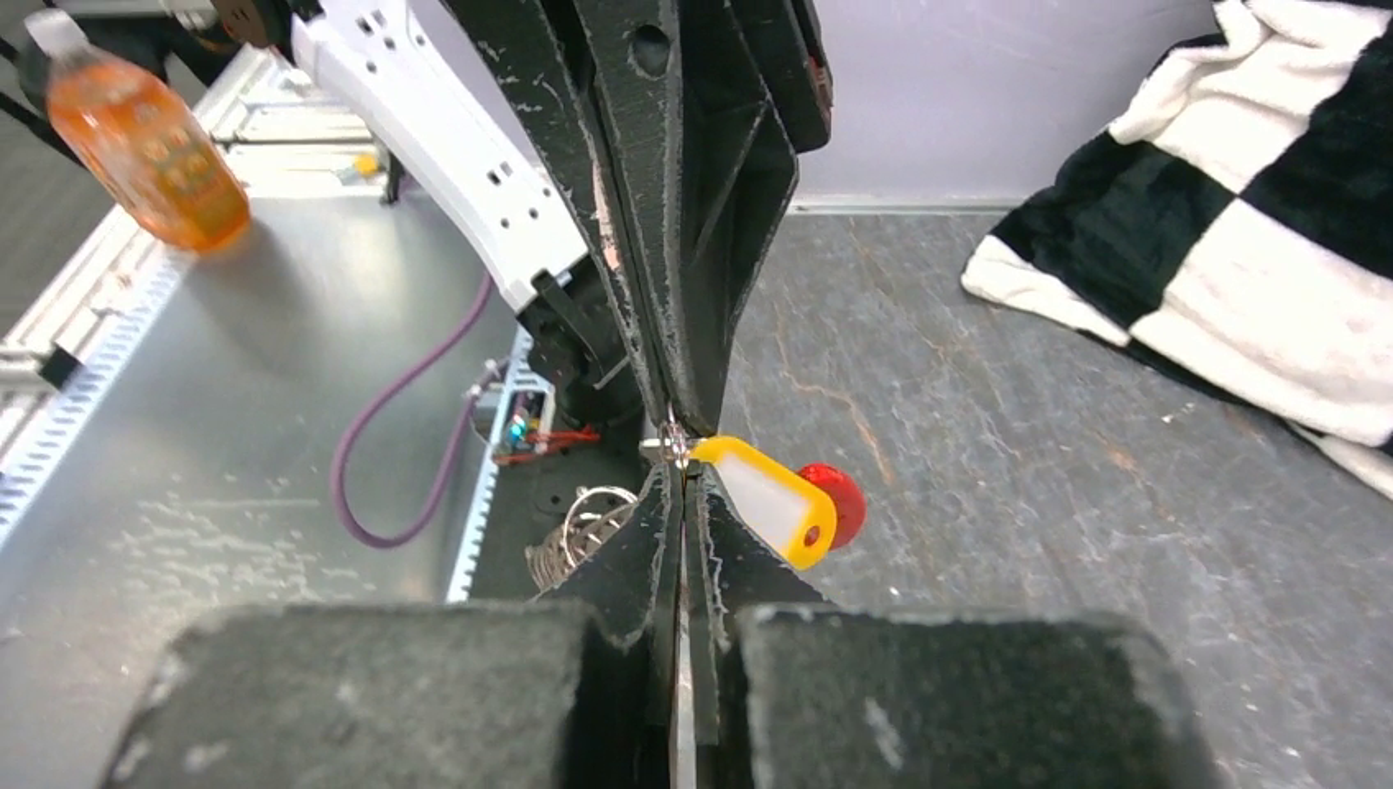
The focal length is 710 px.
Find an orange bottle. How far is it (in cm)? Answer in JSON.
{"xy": [128, 127], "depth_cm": 57.5}
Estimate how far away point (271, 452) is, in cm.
53.9
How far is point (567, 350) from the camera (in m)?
0.432
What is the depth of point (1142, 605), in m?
0.443
